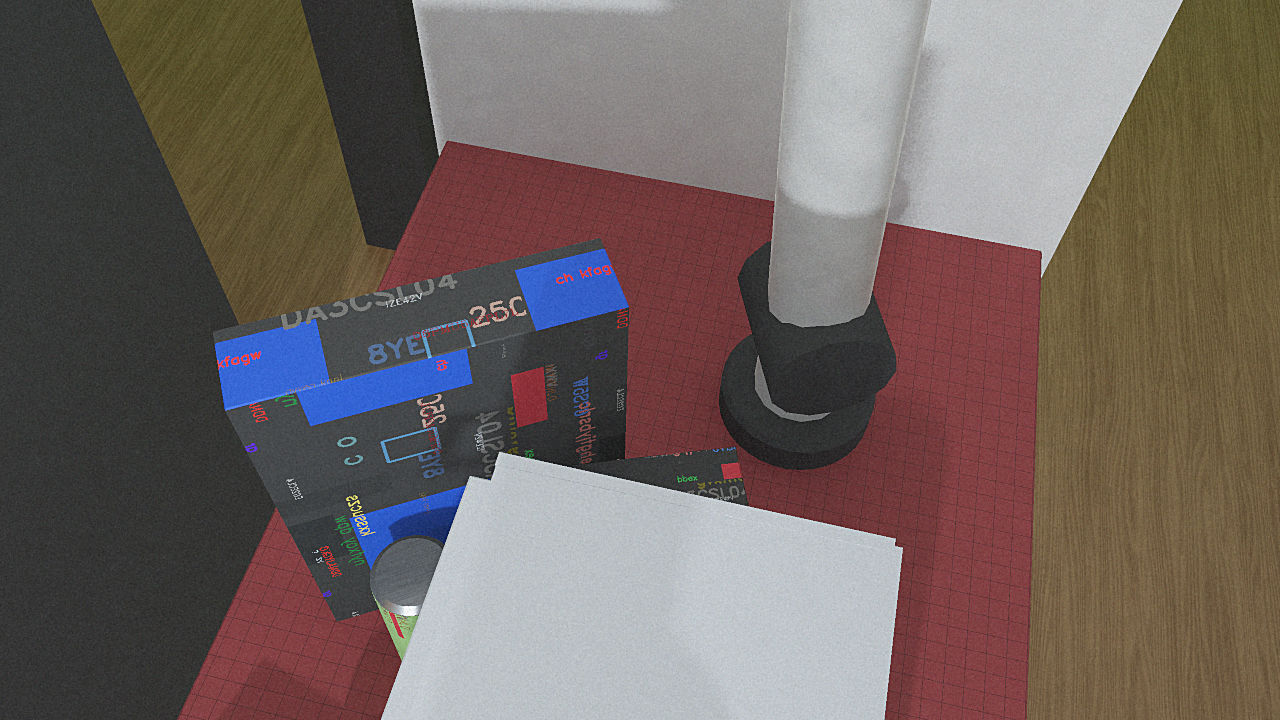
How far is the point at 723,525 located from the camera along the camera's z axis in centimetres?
47.5

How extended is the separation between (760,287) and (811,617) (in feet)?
1.270

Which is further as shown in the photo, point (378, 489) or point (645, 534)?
point (378, 489)

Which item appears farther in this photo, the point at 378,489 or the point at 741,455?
the point at 741,455

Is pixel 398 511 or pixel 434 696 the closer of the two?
pixel 434 696

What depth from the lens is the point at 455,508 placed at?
0.725 m

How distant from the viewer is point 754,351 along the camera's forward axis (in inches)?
35.51

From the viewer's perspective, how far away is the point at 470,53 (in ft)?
3.216

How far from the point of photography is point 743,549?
1.538 feet

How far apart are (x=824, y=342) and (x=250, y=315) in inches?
62.09

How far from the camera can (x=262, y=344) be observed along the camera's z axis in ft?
1.929

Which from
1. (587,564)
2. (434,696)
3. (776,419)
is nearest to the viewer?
(434,696)

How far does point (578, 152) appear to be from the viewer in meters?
1.050

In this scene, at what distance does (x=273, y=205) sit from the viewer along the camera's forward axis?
223.7cm

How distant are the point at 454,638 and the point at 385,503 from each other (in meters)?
0.261

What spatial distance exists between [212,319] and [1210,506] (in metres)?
1.618

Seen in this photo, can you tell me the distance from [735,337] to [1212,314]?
156.2cm

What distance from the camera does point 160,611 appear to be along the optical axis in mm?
1435

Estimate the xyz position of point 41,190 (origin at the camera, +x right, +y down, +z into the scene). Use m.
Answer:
(-0.560, -0.159, 1.046)

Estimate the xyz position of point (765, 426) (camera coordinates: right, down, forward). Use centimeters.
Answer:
(9.7, 5.1, 86.2)

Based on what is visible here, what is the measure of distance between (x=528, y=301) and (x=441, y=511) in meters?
0.185

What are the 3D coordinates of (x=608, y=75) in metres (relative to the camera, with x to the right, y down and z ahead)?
(-0.027, -0.245, 0.965)

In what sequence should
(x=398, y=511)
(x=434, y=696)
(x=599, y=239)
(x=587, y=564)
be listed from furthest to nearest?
(x=398, y=511) > (x=599, y=239) > (x=587, y=564) > (x=434, y=696)
